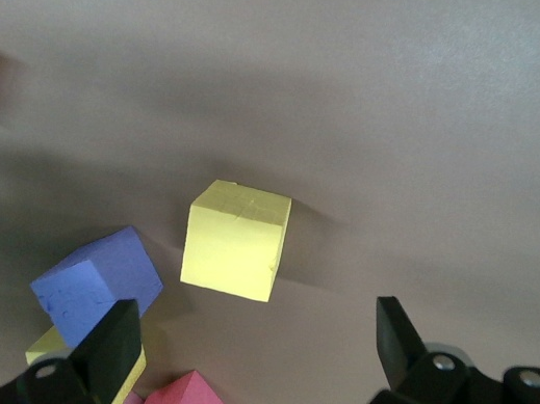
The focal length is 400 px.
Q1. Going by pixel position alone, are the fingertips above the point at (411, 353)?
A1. Yes.

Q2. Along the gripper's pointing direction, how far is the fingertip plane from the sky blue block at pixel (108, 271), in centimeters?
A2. The sky blue block at pixel (108, 271) is 13.1 cm ahead.

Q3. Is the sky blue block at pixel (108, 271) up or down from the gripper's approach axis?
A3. In the tool frame, pointing straight at the sky blue block at pixel (108, 271) requires the gripper to move down.

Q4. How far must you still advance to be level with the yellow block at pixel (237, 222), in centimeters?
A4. That'd be 10.2 cm.

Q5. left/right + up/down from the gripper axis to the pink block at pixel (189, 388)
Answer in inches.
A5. In gripper coordinates, pointing the fingers straight at the pink block at pixel (189, 388) calls for a shift of 2.8 in to the left and 6.4 in down.

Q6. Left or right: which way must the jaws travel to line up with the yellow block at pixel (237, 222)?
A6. Left, judging by the image.

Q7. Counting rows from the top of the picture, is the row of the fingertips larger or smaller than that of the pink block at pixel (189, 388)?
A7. The row number is smaller for the fingertips.

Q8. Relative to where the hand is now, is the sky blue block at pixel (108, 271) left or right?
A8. Should be left.

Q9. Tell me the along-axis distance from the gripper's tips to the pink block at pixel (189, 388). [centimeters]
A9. Approximately 16.7 cm.

